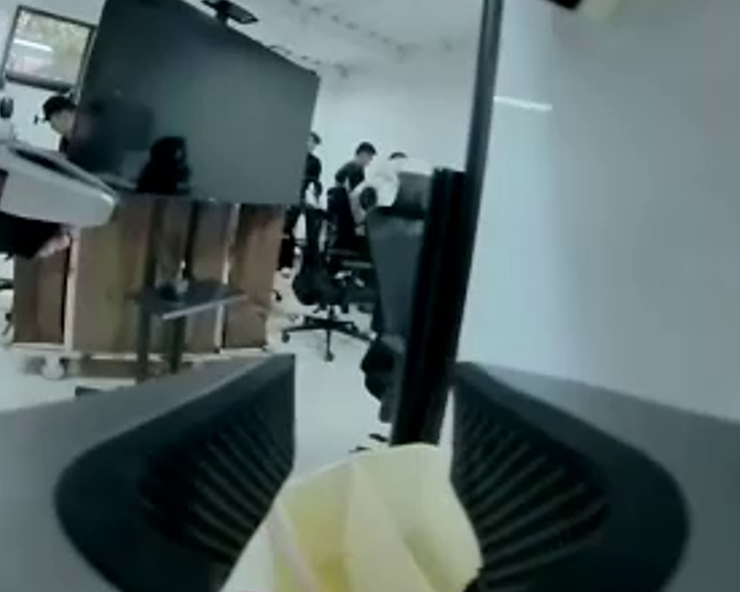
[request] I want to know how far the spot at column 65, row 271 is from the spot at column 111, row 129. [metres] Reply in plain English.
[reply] About 1.00 meters.
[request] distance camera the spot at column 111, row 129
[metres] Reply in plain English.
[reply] The depth is 1.08 meters.
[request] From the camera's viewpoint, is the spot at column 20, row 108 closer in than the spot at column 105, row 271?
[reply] nope
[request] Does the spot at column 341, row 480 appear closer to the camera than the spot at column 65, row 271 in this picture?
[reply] yep
